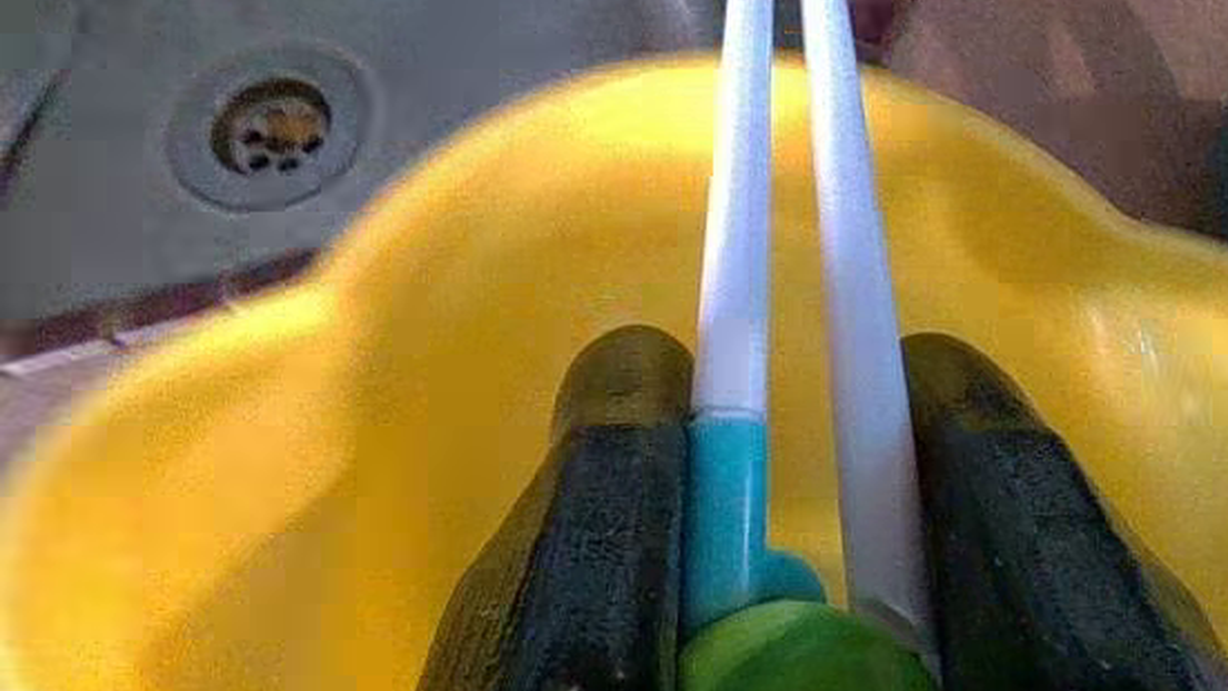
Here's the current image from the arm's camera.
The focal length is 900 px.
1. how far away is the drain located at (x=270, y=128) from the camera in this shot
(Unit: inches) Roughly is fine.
The camera sees the drain located at (x=270, y=128) at a depth of 15in.
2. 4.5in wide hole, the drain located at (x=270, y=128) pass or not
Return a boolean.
True
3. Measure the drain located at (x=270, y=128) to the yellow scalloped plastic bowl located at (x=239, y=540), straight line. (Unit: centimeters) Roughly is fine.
The yellow scalloped plastic bowl located at (x=239, y=540) lies at a distance from the drain located at (x=270, y=128) of about 33cm.
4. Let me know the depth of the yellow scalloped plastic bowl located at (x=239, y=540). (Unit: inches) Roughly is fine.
The camera sees the yellow scalloped plastic bowl located at (x=239, y=540) at a depth of 4in.
